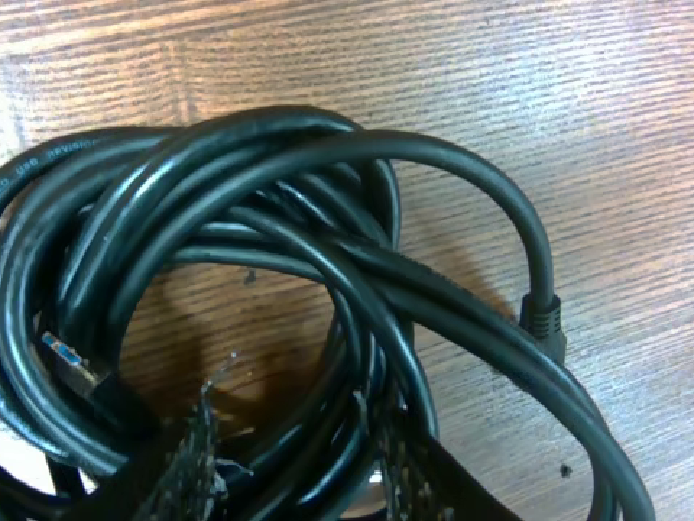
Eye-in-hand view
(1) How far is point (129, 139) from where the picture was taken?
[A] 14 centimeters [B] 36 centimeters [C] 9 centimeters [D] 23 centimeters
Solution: C
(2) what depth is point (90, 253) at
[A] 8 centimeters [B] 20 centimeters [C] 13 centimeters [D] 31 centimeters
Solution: A
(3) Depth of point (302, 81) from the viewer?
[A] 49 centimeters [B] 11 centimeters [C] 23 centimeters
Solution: B
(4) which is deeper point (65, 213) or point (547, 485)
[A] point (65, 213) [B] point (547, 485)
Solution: B
